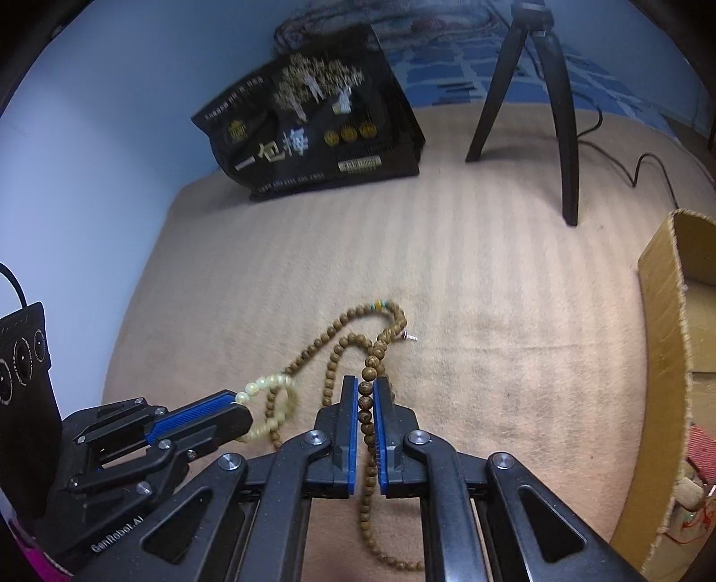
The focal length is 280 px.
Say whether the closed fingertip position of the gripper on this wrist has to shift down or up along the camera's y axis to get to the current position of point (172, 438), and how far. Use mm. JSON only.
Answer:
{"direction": "down", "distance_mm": 24}

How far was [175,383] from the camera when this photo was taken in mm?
250

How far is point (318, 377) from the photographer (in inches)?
7.51

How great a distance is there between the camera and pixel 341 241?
0.786ft

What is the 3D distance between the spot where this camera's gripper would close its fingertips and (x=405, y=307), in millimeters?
77

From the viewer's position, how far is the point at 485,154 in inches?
8.86

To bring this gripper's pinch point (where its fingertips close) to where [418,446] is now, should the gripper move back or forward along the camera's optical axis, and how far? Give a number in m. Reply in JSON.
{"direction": "back", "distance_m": 0.056}

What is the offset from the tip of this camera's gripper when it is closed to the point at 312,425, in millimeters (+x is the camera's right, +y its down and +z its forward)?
(-34, 42, 47)

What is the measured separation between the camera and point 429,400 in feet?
0.513

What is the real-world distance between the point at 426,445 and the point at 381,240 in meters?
0.179

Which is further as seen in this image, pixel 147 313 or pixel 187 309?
pixel 147 313

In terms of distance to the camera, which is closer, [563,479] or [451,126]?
[563,479]

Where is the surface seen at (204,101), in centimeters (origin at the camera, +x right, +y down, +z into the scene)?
(-39.4, -53.0, 46.1)

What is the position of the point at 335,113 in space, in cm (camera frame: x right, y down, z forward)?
(-2.3, -18.5, 21.0)

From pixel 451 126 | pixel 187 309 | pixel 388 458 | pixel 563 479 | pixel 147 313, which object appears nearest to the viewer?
pixel 388 458

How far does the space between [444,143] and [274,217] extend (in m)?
0.211

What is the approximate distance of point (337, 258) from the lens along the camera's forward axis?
0.232 meters

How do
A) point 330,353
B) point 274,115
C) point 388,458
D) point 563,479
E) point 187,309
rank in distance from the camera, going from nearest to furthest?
point 388,458
point 563,479
point 330,353
point 274,115
point 187,309

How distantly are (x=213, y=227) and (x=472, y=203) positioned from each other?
0.346 m

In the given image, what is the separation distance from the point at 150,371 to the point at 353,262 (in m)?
0.305

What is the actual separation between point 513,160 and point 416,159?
99 millimetres

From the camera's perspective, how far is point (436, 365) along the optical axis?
0.164 metres

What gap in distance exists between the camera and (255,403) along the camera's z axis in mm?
201

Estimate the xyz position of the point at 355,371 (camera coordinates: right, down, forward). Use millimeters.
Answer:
(-3, 41, 182)

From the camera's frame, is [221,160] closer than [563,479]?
No

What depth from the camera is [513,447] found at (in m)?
0.124

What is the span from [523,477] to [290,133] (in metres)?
0.322
